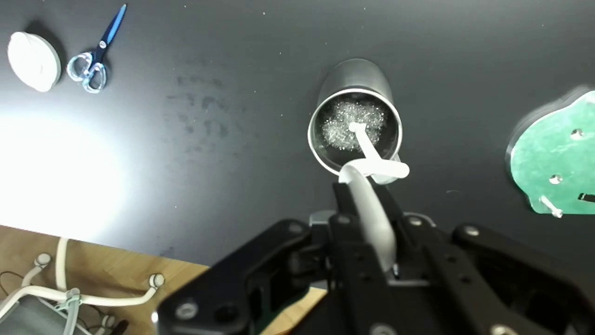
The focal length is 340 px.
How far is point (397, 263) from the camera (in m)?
0.129
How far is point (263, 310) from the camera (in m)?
0.103
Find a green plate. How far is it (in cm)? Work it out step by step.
Pixel: (550, 152)
Edge pixels: (550, 103), (550, 213)
Size in the image = 213 - 103 = 110 px
Real size: about 16.7 cm
Distance from the camera = focal length * real size / size in the image = 340 * 16.7 / 110 = 51.6 cm
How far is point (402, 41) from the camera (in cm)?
48.5
